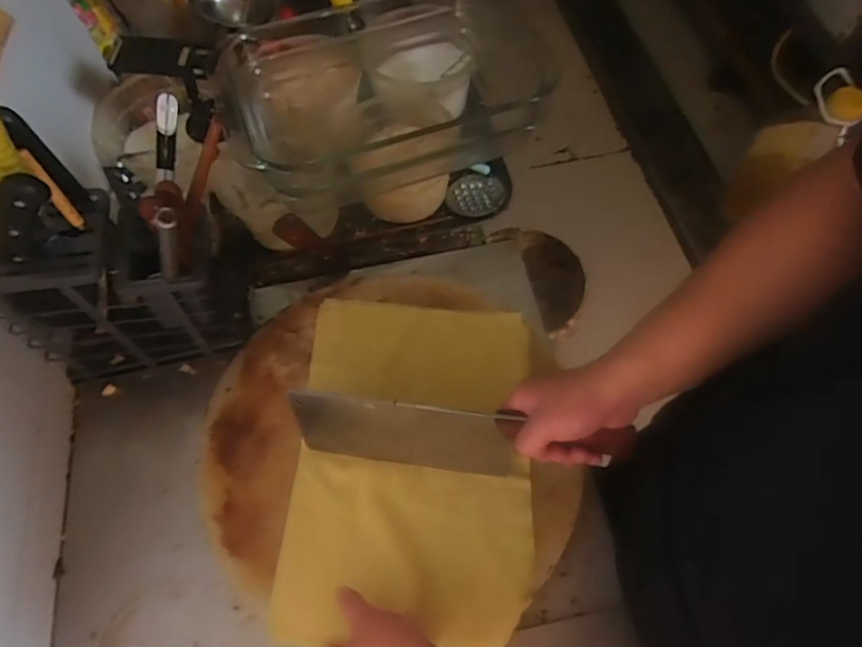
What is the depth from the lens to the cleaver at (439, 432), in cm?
54.6
